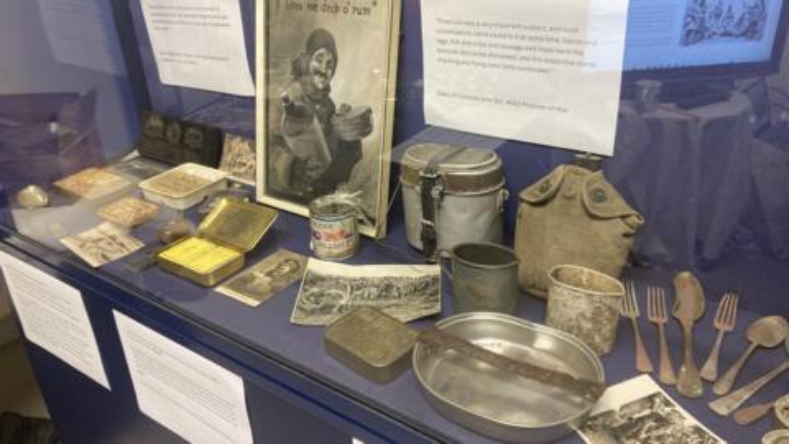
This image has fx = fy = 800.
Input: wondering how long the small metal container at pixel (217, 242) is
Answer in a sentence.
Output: Taking its longest dimension, the small metal container at pixel (217, 242) measures about 135 millimetres.
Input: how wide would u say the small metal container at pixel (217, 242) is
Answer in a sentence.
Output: To fit around the small metal container at pixel (217, 242), the fingers should spread 69 millimetres.
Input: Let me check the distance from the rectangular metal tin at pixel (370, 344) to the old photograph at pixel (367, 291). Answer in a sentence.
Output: The straight-line distance between the rectangular metal tin at pixel (370, 344) and the old photograph at pixel (367, 291) is 102 millimetres.
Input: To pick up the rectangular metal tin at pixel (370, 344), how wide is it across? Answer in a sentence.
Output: The breadth of the rectangular metal tin at pixel (370, 344) is about 81 millimetres.
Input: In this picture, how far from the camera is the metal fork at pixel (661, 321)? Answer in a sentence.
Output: The camera's distance to the metal fork at pixel (661, 321) comes out to 768 millimetres.
